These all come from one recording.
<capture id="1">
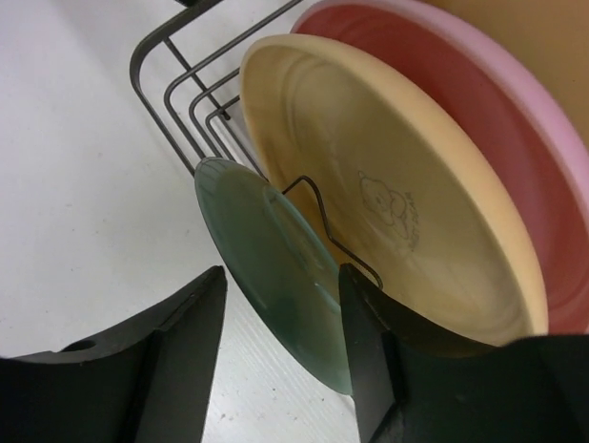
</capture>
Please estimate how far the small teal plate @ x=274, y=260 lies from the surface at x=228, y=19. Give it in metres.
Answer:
0.238 m
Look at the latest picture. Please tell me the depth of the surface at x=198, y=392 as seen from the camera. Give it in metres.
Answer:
0.102 m
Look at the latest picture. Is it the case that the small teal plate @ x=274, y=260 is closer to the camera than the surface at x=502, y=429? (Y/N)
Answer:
N
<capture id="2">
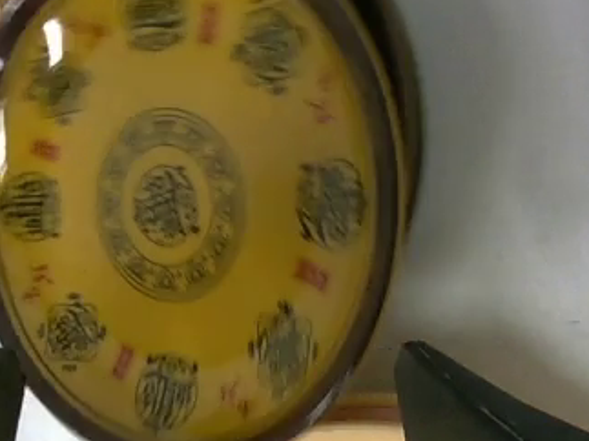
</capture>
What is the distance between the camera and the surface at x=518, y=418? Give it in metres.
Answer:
0.098 m
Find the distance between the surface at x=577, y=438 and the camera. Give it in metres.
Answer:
0.091 m
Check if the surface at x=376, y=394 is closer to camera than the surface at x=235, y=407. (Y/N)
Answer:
N
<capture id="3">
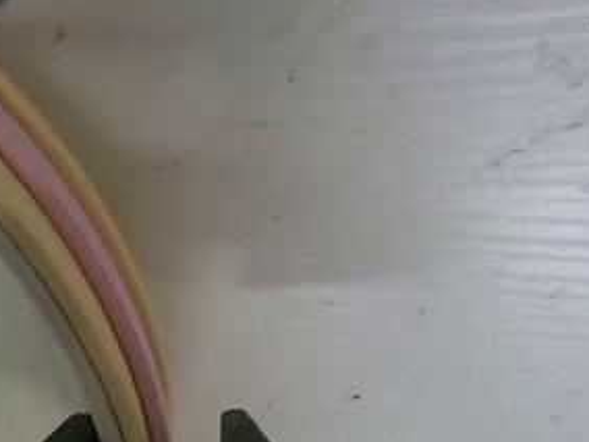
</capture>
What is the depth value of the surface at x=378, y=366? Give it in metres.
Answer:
0.175 m
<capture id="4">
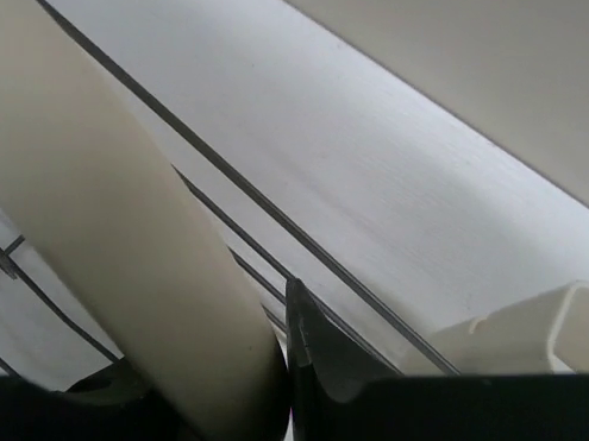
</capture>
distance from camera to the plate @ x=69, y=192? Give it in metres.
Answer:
0.062 m
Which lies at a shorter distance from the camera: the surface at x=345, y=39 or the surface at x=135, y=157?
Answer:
the surface at x=135, y=157
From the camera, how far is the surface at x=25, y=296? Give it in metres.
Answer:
0.247 m
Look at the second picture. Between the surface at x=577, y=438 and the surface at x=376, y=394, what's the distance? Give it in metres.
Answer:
0.112 m
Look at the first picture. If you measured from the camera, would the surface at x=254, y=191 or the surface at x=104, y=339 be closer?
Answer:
the surface at x=104, y=339
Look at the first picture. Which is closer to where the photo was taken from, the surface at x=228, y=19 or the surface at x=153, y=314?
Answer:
the surface at x=153, y=314
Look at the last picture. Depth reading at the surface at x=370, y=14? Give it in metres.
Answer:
0.291 m
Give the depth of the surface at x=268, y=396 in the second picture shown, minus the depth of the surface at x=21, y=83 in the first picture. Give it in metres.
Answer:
-0.122 m
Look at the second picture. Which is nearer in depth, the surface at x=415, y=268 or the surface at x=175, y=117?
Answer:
the surface at x=175, y=117
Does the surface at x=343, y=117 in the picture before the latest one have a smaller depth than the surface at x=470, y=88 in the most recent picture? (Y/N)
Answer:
Y
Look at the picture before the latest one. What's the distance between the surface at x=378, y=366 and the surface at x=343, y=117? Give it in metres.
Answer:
0.056 m
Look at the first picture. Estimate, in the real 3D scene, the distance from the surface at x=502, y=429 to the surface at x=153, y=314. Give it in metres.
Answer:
0.079 m
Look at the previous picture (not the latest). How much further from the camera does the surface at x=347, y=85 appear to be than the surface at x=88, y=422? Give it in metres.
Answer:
0.024 m
